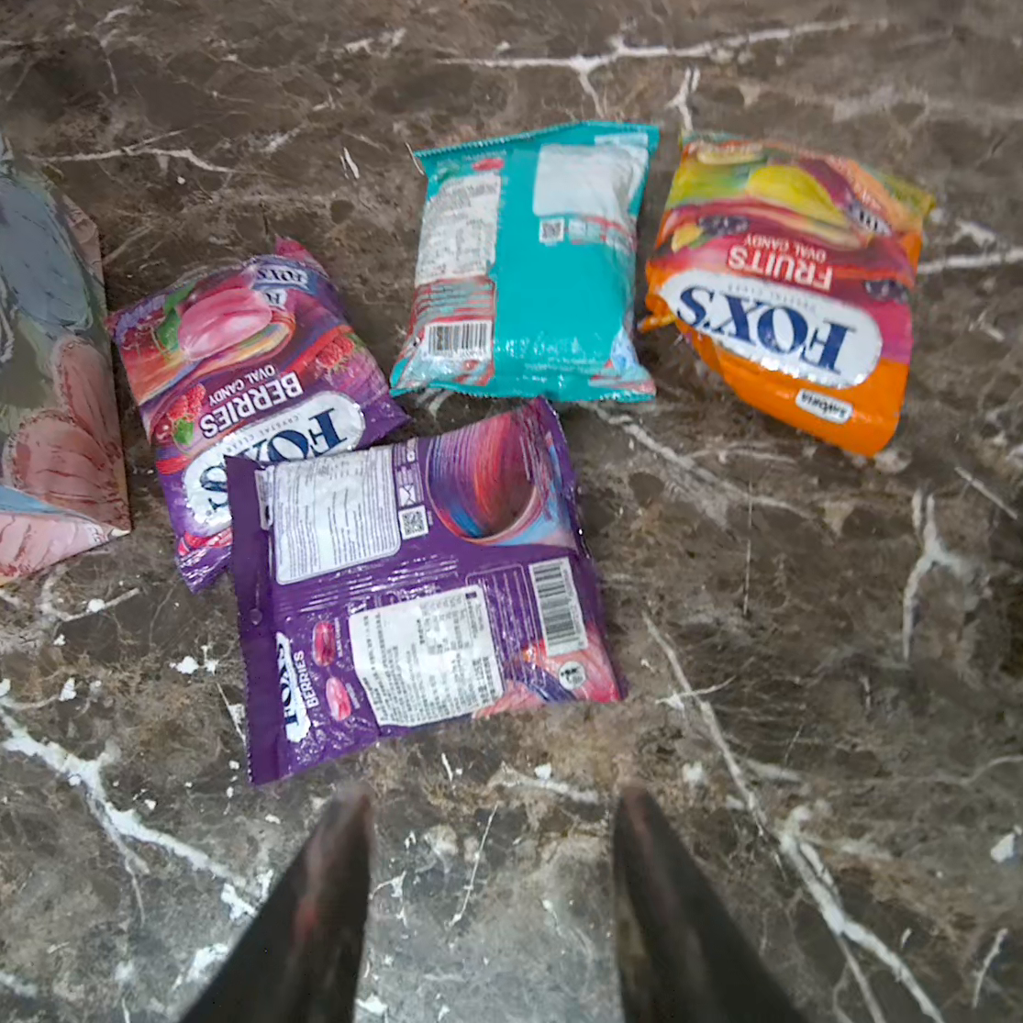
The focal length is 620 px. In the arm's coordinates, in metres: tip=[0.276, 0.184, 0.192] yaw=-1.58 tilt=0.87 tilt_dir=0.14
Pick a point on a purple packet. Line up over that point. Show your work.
Purple packet: pixel (421, 584)
Spot straight below the gripper: (559, 771)
Gap right in the image ≈ -0.053 m
Gap up in the image ≈ 0.069 m
Image right, in the arm's axes = (cos(yaw), sin(yaw)) = (cos(-1.58), sin(-1.58)) = (-0.009, -1.000)
Image up, in the arm's axes = (-sin(yaw), cos(yaw)) = (1.000, -0.009)
Move = gap right × image right + gap up × image up = -0.053 × (-0.009, -1.000) + 0.069 × (1.000, -0.009) = (0.069, 0.052) m
Target = tip + move = (0.276, 0.184) + (0.069, 0.052) = (0.345, 0.236) m
Distance to move = √(0.069² + 0.052²) = 0.086 m
Lined up before the move (within 0.02 m)? 0.086 ≥ 0.02, so no
